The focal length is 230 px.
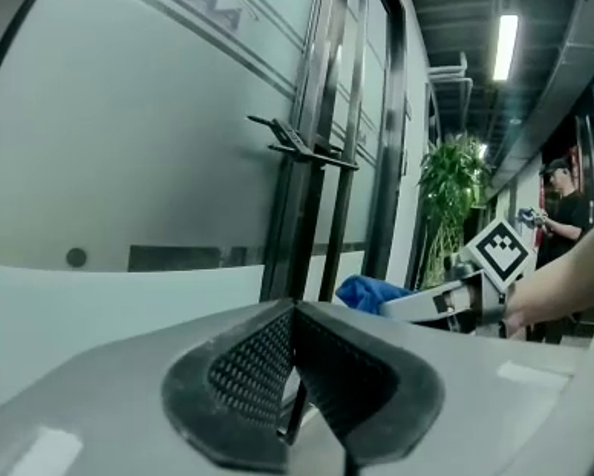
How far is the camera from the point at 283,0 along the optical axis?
16.97 inches

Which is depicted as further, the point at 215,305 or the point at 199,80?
the point at 215,305

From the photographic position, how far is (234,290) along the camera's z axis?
0.53 metres

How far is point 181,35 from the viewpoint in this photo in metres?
0.28

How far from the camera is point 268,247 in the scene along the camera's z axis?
1.919 ft

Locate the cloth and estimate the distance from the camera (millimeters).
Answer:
[372,294], 258 millimeters

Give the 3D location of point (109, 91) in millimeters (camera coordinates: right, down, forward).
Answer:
(-274, -201, 232)

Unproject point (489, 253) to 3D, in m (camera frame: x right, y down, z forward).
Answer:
(0.208, 0.024, 0.214)

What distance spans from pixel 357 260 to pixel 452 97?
4.00m

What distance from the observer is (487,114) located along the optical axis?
3.56 metres

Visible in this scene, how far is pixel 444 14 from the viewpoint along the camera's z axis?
5.829 feet

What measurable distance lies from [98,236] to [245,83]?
0.41 m

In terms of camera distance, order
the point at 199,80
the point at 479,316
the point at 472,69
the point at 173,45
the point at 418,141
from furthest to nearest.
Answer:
the point at 472,69 → the point at 418,141 → the point at 199,80 → the point at 173,45 → the point at 479,316

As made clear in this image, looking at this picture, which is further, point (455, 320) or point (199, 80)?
point (199, 80)

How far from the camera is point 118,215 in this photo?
0.971ft

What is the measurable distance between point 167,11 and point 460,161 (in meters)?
2.02

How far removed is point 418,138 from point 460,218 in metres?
0.83

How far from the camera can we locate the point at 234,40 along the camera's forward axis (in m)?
0.37
